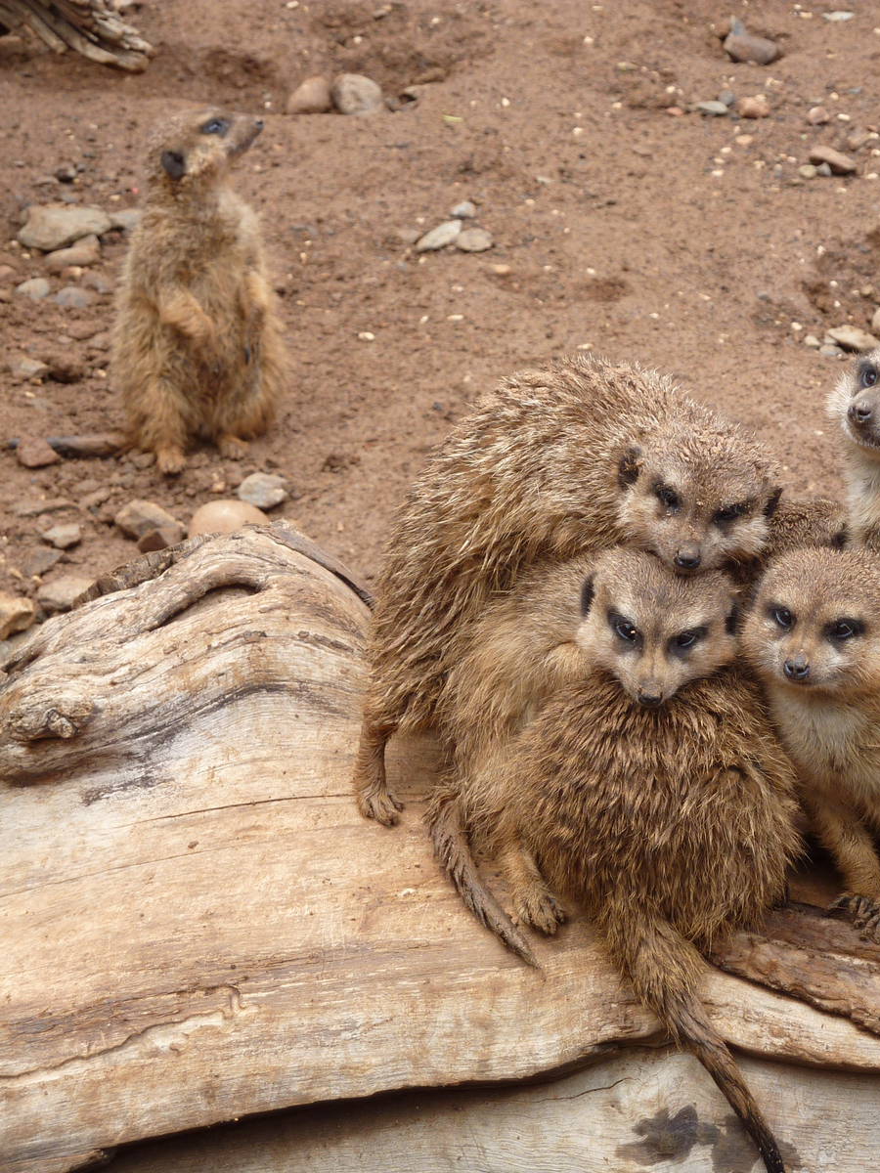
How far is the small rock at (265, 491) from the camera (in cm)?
367.3
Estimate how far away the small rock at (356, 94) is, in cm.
475.9
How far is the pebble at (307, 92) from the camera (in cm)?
483.6
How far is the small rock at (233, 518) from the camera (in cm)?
361.5
